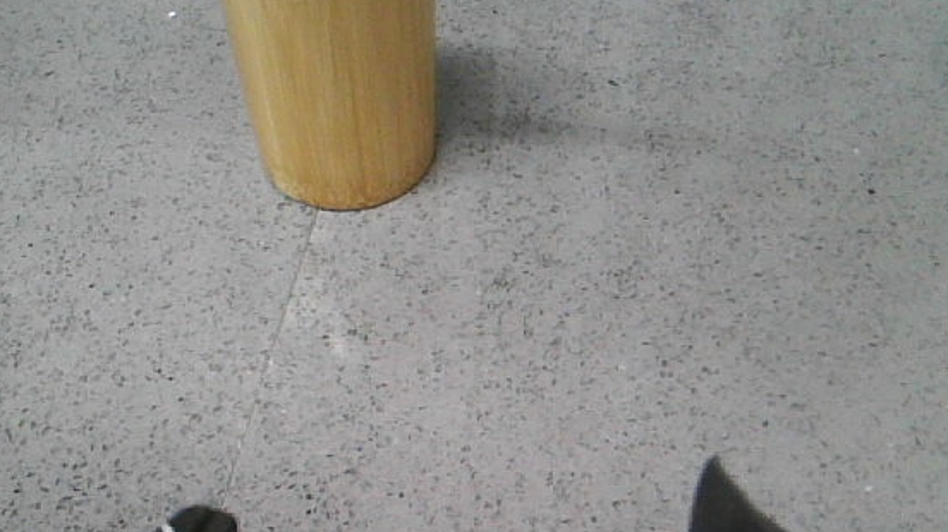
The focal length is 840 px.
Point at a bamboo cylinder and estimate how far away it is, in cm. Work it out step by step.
Pixel: (339, 66)
Endpoints: (240, 74), (434, 72)
Size in pixels = sqrt((434 - 240)^2 + (74 - 72)^2) = 194 px
Physical size: about 7.6 cm
Distance from the camera = focal length * physical size / size in pixels = 840 * 7.6 / 194 = 32.9 cm
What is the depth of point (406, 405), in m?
0.31
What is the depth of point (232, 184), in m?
0.38
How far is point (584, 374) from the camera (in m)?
0.32
